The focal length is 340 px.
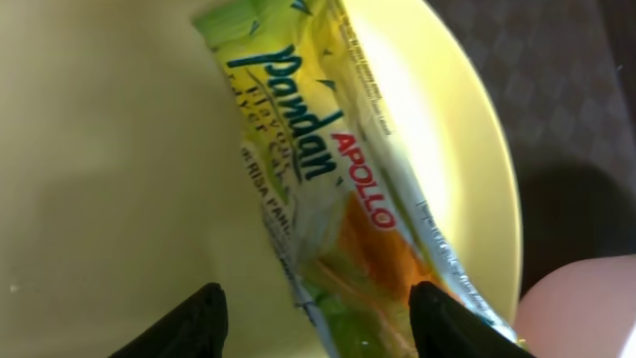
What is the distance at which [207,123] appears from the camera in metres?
0.106

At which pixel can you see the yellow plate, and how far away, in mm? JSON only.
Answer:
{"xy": [102, 147], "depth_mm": 97}

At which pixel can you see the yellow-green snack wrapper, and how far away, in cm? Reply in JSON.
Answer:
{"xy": [324, 170], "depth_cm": 10.0}

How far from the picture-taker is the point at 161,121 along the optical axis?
0.336 feet

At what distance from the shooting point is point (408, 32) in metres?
0.111

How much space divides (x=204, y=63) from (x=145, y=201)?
0.151 feet

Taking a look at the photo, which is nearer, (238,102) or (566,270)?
(238,102)

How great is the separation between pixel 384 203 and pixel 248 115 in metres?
0.046

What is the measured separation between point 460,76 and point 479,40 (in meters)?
0.039

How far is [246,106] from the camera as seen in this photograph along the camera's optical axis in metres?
0.099

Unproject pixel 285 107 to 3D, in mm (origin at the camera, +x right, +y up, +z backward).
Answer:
(-9, 21, -99)

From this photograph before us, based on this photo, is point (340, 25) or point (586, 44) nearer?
point (340, 25)

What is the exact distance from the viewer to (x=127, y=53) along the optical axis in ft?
0.332

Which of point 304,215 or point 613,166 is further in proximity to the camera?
point 613,166

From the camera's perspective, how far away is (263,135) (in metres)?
0.100

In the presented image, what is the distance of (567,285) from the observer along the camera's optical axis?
0.114 metres

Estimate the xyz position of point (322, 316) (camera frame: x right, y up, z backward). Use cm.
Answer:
(0.1, -3.8, -9.5)

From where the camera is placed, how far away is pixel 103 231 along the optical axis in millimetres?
96

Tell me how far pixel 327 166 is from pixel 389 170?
18 mm
